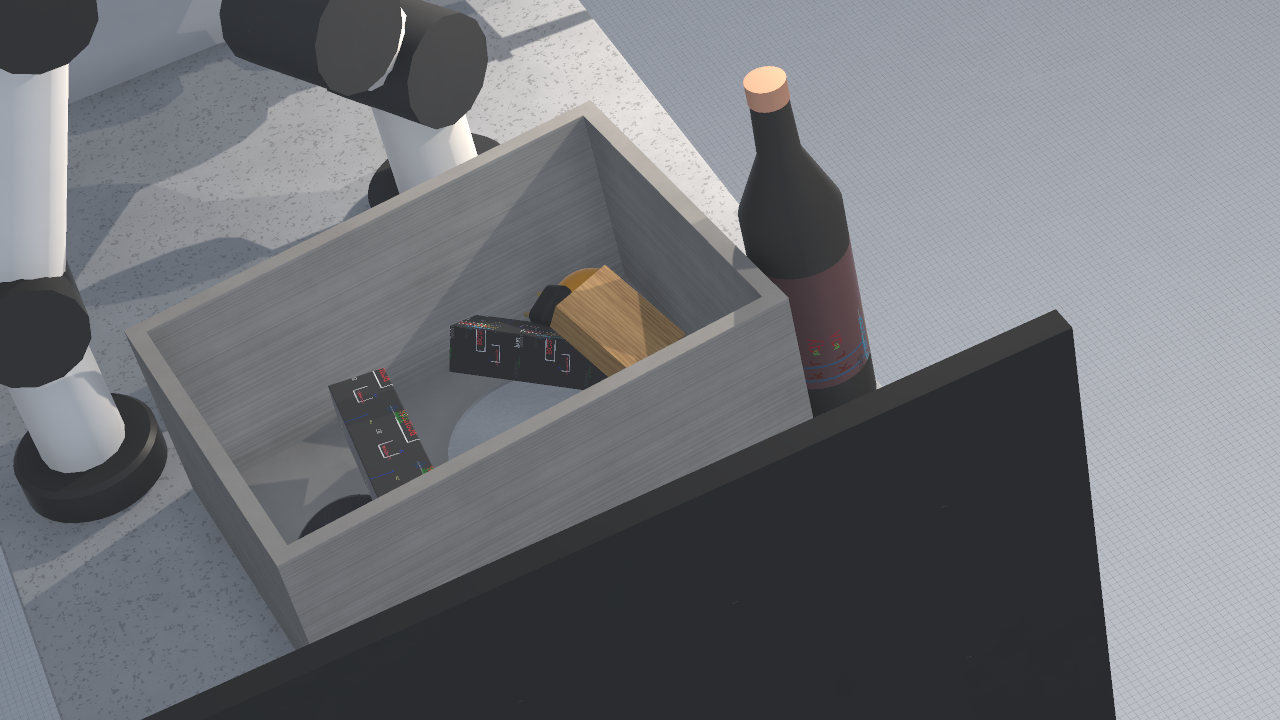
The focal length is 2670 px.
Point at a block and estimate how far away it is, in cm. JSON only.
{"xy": [612, 323], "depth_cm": 194.5}
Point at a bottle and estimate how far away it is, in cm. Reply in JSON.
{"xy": [804, 247], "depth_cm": 189.1}
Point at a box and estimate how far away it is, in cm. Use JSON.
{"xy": [378, 432], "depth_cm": 193.3}
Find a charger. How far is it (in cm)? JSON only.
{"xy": [547, 304], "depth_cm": 203.2}
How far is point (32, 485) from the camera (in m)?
2.080
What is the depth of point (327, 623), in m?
1.821
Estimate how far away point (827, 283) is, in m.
1.919
